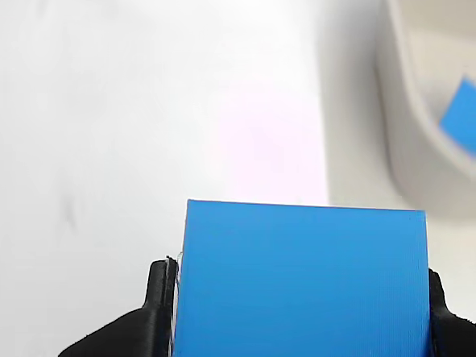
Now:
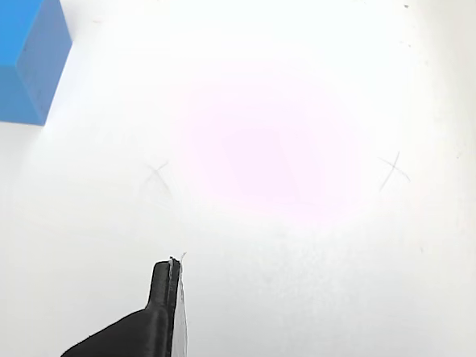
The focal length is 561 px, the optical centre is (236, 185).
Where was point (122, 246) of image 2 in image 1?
out of view
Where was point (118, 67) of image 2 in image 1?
out of view
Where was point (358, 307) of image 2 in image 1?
out of view
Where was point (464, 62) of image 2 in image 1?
out of view
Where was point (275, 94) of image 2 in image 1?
out of view
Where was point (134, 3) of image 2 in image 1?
out of view
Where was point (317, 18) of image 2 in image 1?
out of view
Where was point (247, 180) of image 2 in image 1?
out of view
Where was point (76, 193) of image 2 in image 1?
out of view
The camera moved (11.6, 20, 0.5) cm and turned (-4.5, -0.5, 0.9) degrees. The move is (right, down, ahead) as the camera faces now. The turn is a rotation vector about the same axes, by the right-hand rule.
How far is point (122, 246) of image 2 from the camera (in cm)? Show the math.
In image 1: out of view, so can't triangulate
Depth ~ 22.5 cm
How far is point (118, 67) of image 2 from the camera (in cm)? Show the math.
In image 1: out of view, so can't triangulate
Depth ~ 25.9 cm
